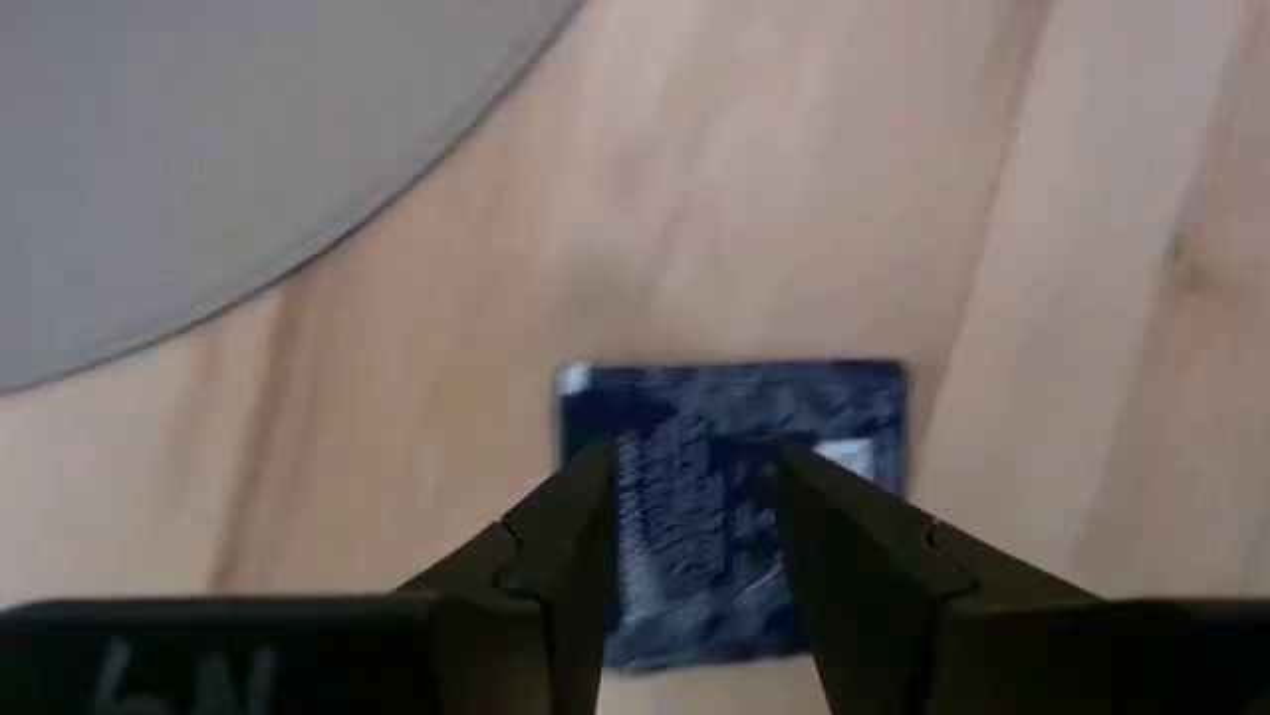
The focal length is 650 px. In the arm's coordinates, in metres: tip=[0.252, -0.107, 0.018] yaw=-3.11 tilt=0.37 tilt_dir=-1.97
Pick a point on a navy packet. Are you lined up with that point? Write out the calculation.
Navy packet: pixel (733, 457)
Spot straight below the gripper: (669, 453)
Error right in the image ≈ 0.014 m
Error up in the image ≈ 0.000 m
Image right, in the arm's axes = (cos(yaw), sin(yaw)) = (cos(-3.11), sin(-3.11)) = (-1.000, -0.032)
Image up, in the arm's axes = (-sin(yaw), cos(yaw)) = (0.032, -1.000)
Move = error right × image right + error up × image up = 0.014 × (-1.000, -0.032) + 0.000 × (0.032, -1.000) = (-0.014, 0.000) m
New position = tip + move = (0.252, -0.107) + (-0.014, 0.000) = (0.238, -0.107) m
Length of the move = √((-0.014)² + 0.000²) = 0.014 m
Lined up (within 0.02 m)? 0.014 < 0.02, so yes
